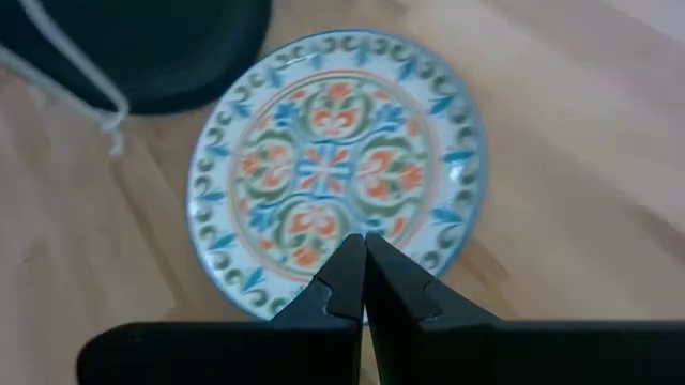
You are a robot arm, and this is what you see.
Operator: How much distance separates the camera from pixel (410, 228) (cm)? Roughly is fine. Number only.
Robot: 21
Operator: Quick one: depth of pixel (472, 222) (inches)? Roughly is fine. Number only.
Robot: 7
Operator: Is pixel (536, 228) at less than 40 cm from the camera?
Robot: yes
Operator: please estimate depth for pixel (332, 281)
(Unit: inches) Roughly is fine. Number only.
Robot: 3
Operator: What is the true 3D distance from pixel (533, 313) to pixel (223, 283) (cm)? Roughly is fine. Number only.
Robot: 18
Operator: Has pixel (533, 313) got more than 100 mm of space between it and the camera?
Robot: yes
